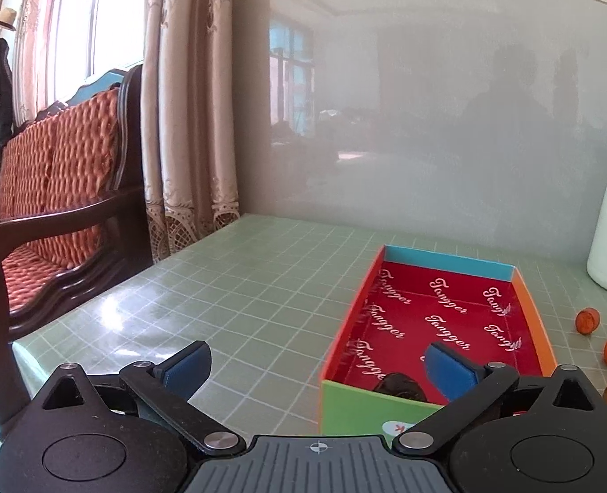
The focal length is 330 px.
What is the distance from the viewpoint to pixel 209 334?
31.1 cm

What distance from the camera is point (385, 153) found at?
577mm

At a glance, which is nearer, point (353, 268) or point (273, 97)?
point (353, 268)

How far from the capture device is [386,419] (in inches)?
6.77

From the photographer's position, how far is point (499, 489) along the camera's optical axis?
0.04 meters

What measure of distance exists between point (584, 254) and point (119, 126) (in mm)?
1033

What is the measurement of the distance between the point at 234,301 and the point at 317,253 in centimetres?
17.2

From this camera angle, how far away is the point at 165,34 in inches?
20.48

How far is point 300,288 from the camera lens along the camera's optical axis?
1.300ft

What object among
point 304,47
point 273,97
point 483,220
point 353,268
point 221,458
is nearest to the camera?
point 221,458

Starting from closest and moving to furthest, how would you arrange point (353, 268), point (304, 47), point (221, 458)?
point (221, 458), point (353, 268), point (304, 47)

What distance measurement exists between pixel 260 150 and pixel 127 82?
1.265ft

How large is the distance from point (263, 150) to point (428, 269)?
457 mm

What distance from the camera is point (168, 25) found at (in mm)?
514

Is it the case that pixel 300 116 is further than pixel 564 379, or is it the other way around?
pixel 300 116

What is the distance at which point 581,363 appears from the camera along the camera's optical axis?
0.23 m

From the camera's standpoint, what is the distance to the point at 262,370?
10.41 inches

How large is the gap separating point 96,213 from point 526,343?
747mm

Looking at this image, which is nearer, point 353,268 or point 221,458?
point 221,458

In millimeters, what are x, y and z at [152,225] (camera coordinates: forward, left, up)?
(666, 326, 48)

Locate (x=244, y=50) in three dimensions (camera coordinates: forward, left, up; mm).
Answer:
(628, 131, 427)

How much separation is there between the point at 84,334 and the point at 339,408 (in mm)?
282

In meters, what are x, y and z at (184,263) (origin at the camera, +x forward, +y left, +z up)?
(0.460, 0.172, -0.024)
